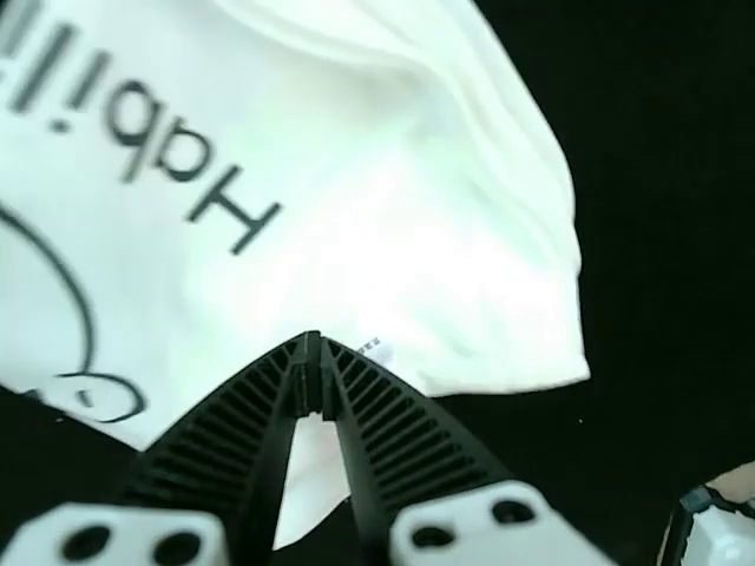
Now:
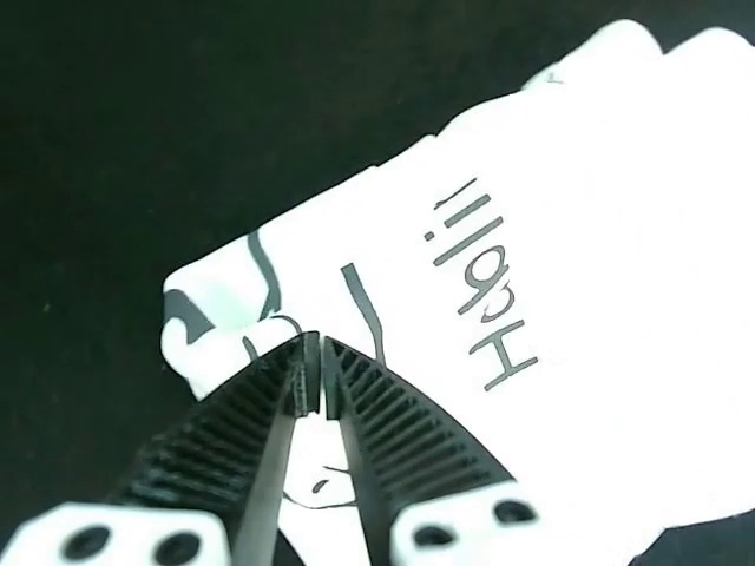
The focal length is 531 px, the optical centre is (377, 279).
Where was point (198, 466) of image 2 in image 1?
on the gripper
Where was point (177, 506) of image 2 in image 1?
on the gripper
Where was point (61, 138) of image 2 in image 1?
out of view
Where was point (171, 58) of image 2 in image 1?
out of view
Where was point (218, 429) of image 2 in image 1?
on the gripper
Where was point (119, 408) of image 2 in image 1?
out of view
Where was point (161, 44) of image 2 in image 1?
out of view
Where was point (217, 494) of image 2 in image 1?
on the gripper
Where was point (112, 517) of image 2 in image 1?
on the gripper
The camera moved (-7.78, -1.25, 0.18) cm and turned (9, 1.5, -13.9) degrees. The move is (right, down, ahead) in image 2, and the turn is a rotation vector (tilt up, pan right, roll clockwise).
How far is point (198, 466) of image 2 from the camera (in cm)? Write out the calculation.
In image 1: it moves with the camera, so can't triangulate
Estimated depth ≈ 8.9 cm
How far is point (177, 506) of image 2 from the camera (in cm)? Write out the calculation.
In image 1: it moves with the camera, so can't triangulate
Estimated depth ≈ 8.1 cm
